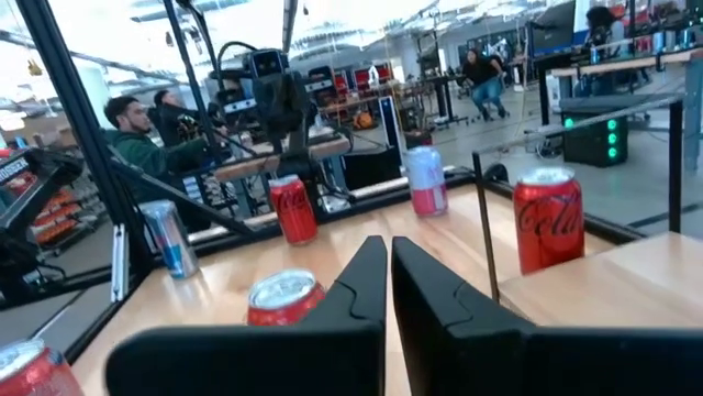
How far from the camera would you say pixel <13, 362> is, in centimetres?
Maybe 24.7 cm.
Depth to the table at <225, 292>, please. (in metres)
About 0.551 m.
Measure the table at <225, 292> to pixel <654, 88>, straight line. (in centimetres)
That's roughly 426.0 cm.
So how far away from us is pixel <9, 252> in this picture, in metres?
About 0.662 m.
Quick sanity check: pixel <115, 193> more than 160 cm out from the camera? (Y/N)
N
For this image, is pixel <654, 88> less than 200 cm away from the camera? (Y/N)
N
